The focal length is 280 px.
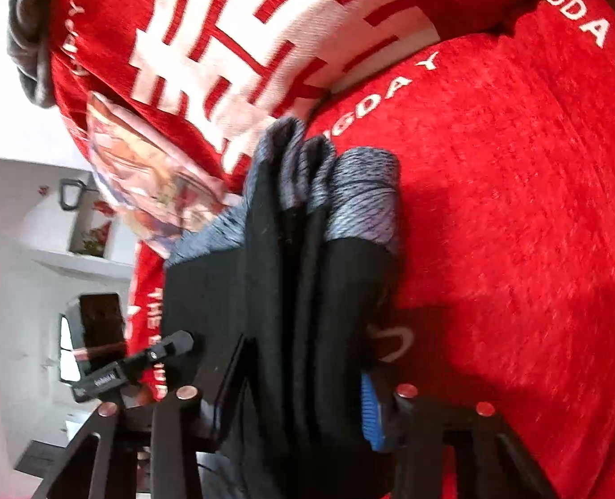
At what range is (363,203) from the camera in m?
0.110

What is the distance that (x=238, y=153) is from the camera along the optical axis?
14.16 inches

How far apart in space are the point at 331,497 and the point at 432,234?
15.1 cm

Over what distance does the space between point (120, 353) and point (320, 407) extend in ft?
0.923

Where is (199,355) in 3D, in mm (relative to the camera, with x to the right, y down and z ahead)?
(-88, 85, 201)

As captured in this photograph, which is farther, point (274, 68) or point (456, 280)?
point (274, 68)

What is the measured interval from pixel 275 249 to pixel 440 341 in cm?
9.9

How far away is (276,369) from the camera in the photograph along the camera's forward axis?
0.096 metres

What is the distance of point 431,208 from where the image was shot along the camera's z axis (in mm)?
160

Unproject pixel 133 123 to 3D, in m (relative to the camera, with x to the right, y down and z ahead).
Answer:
(-0.277, -0.212, 0.348)

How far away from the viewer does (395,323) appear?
0.153 meters

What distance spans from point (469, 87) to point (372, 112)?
0.102m

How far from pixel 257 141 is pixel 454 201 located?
0.272 m

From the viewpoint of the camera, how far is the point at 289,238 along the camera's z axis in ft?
0.366

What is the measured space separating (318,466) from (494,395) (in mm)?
88

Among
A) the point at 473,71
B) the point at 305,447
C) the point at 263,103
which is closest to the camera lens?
the point at 305,447

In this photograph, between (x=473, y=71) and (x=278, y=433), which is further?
(x=473, y=71)

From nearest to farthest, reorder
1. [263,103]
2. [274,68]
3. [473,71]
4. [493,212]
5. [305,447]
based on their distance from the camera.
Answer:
[305,447] → [493,212] → [473,71] → [274,68] → [263,103]

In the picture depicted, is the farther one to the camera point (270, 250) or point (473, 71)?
point (473, 71)

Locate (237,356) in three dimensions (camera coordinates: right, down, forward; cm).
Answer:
(-2.5, 3.9, 9.3)

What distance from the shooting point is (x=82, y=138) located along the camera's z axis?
45.7cm

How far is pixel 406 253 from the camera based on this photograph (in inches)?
6.50

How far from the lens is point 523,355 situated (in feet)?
0.304
